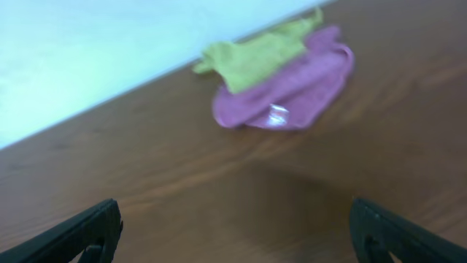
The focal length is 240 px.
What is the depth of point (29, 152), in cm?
52.8
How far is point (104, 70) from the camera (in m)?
0.550
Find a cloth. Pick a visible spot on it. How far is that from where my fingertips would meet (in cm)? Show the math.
Where the fingertips would meet: at (230, 217), depth ≈ 9.5 cm
Cloth: at (303, 87), depth ≈ 34.6 cm
Forward = object depth - fingertip depth = 34.6 - 9.5 = 25.1 cm
Right of the fingertips ≈ 10.6 cm
Down from the fingertips ≈ -9.8 cm
Distance = sqrt(forward^2 + right^2 + down^2) = sqrt(25.1^2 + 10.6^2 + (-9.8)^2) = 29.0 cm
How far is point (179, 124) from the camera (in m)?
0.413
